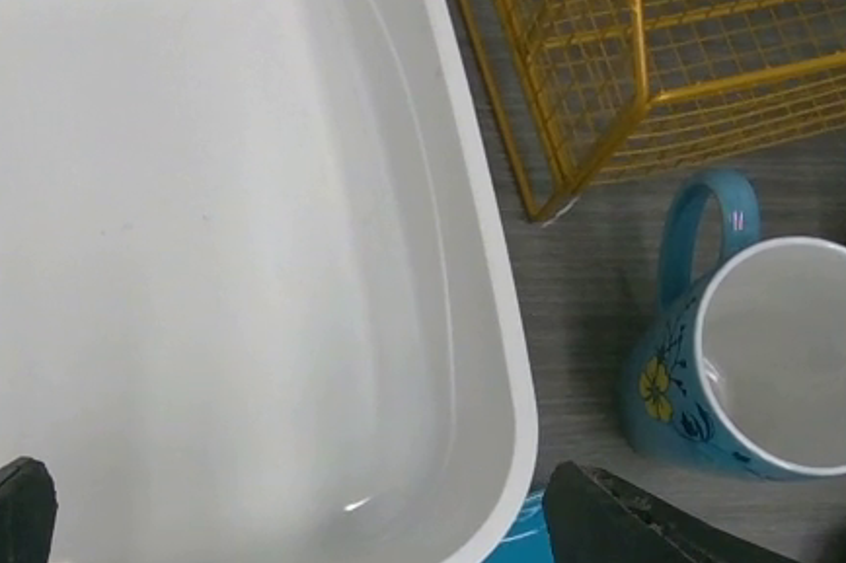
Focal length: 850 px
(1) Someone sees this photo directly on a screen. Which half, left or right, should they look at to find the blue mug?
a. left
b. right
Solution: b
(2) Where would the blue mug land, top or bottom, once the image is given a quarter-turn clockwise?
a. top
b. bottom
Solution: b
